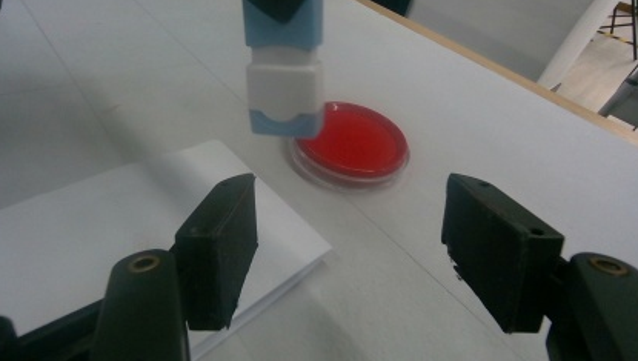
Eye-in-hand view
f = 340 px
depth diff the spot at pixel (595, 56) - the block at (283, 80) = 101.8 inches
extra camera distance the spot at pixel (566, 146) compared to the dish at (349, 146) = 3.1 inches
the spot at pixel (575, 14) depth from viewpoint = 50.0 inches
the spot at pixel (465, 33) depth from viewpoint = 60.1 inches
